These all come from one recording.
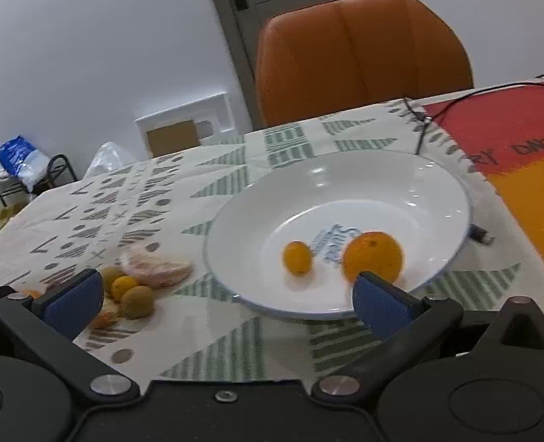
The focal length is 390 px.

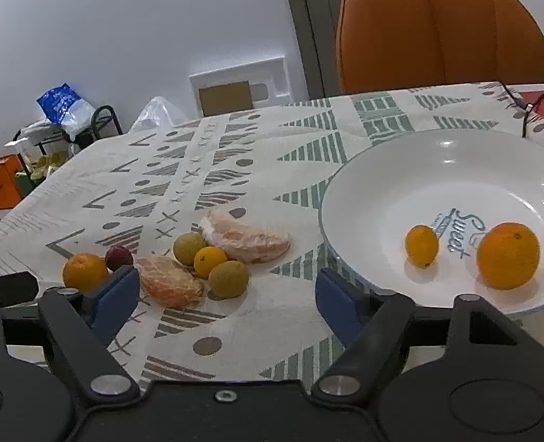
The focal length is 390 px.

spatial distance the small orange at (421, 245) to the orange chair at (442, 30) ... 0.67 metres
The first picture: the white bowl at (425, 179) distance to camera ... 0.32 metres
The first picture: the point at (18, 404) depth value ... 0.05 metres
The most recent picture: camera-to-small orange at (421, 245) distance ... 0.24 metres
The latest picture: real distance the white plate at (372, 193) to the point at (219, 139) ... 0.26 metres
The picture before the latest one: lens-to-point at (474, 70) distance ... 1.22 metres
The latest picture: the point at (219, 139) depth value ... 0.50 metres
